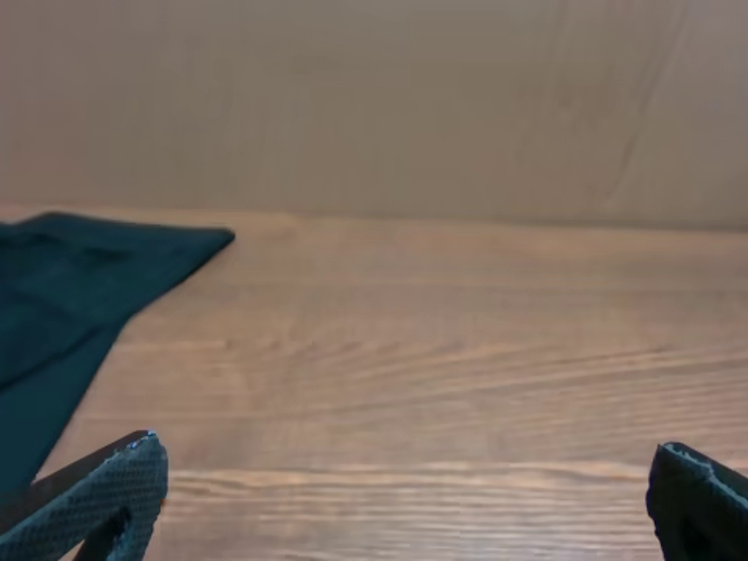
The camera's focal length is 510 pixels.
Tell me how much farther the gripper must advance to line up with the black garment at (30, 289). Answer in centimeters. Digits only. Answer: 28.8
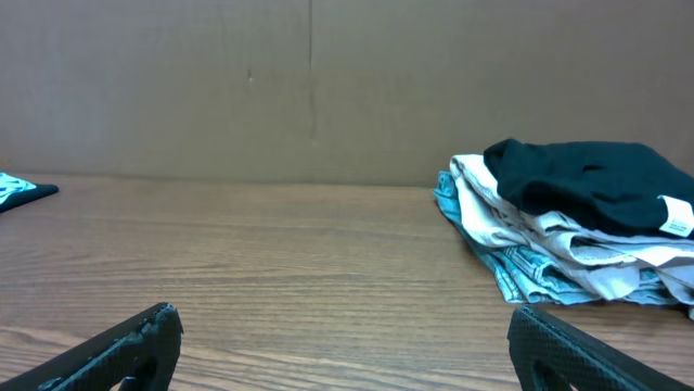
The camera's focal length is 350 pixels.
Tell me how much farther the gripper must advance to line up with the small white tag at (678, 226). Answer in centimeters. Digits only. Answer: 19.3
